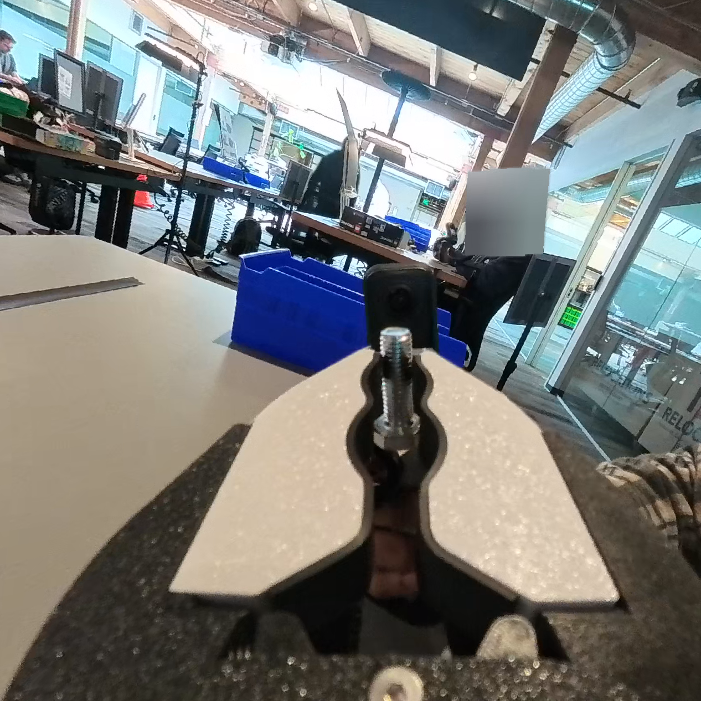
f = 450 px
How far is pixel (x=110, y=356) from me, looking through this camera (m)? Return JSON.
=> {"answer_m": 0.43}
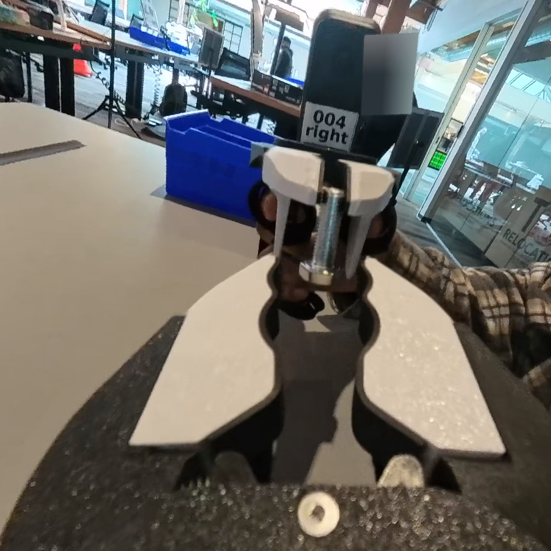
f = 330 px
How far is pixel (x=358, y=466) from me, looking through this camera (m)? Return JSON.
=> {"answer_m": 0.21}
